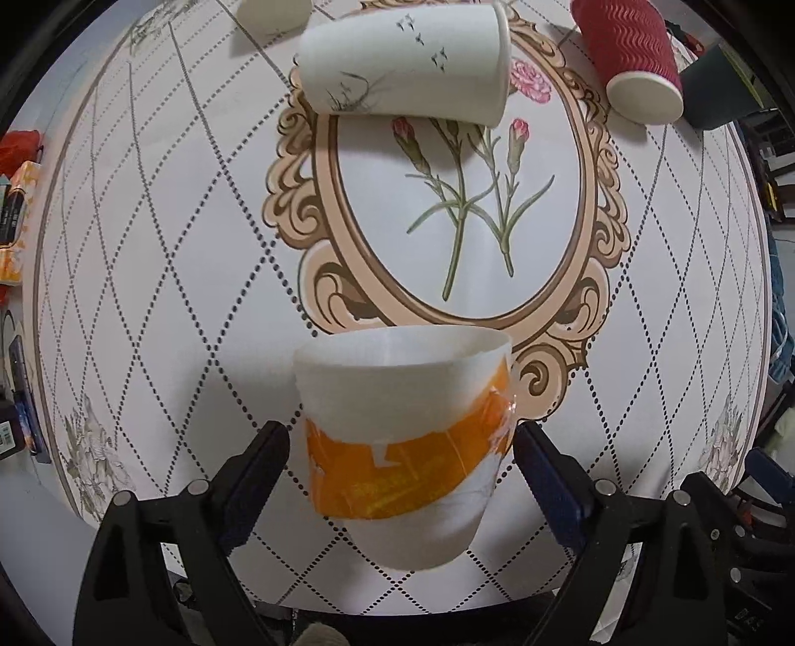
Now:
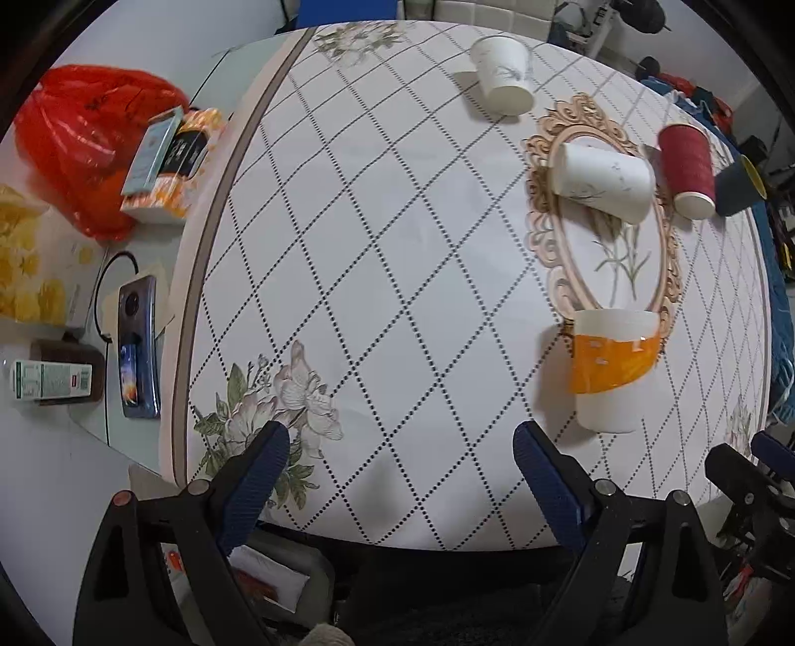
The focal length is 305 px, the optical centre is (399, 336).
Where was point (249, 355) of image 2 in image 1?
[69, 408]
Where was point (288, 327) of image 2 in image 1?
[78, 381]
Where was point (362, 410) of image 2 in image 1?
[136, 465]
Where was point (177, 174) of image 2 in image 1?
[5, 244]
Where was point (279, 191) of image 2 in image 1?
[62, 232]
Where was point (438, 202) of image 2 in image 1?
[159, 197]
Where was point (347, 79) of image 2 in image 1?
[132, 69]
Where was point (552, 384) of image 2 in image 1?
hidden
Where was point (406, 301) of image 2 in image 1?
[135, 343]
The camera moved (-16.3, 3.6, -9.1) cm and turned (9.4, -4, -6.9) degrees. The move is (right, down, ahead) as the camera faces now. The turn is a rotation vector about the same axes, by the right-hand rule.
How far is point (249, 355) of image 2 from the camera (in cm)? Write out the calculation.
Same point in image 1: (69, 408)
Lens distortion: too large to triangulate
Depth ≈ 24.1 cm
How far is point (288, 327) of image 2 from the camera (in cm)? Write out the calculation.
Same point in image 1: (78, 381)
Lens distortion: too large to triangulate
Depth ≈ 24.2 cm
